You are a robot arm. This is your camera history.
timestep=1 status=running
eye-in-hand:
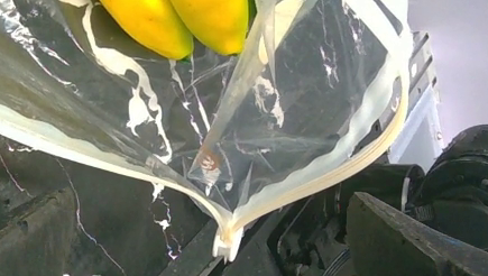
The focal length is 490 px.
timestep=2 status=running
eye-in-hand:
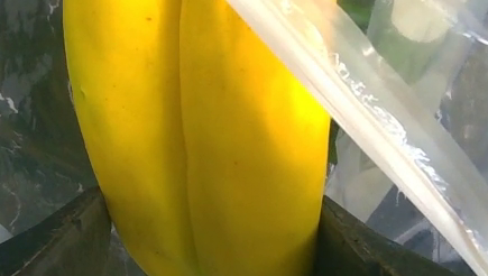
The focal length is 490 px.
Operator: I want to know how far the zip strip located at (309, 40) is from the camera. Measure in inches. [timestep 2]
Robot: 3.8 inches.
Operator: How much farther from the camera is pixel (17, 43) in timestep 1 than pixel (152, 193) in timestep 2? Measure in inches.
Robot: 2.8 inches.
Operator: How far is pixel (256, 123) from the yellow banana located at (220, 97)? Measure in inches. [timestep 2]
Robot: 0.4 inches.
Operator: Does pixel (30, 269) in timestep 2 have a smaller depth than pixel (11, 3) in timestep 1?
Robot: Yep.
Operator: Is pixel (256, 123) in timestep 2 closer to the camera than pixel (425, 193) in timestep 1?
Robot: Yep.
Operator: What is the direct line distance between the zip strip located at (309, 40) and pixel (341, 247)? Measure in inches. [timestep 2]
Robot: 1.8 inches.
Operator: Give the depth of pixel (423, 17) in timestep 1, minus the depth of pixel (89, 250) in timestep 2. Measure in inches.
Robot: 18.4 inches.
